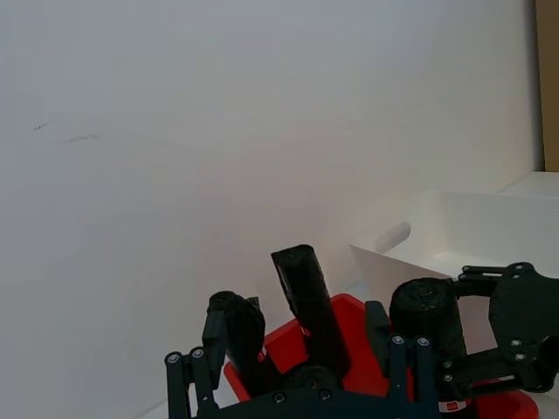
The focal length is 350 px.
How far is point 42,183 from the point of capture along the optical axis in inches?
14.63

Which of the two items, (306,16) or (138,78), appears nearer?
(138,78)

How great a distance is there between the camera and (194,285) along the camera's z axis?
46.1 cm

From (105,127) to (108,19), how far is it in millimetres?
119

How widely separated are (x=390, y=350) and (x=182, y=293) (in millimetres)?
352

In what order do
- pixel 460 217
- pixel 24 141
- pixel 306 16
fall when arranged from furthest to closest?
pixel 460 217, pixel 306 16, pixel 24 141

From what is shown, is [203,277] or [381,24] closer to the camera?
[203,277]

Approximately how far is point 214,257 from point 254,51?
0.935ft

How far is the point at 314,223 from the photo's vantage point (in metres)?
0.539

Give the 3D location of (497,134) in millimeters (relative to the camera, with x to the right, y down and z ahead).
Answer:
(461, -149, 727)

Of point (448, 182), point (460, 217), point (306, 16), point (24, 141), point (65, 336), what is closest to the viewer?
point (24, 141)

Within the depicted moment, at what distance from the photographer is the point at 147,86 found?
1.340 feet

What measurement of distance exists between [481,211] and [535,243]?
0.078 meters

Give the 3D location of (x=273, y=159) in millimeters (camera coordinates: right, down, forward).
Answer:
(-10, -65, 493)

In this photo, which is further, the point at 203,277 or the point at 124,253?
the point at 203,277

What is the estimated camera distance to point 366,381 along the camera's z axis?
1.296ft

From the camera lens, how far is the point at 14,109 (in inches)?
13.95

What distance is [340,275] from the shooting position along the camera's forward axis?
576mm

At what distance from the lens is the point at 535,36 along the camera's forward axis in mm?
738

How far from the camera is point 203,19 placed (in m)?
0.427

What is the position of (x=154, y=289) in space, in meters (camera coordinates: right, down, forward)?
(-0.162, 0.108, 0.437)

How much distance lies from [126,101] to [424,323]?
1.257ft

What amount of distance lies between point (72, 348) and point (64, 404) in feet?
0.222
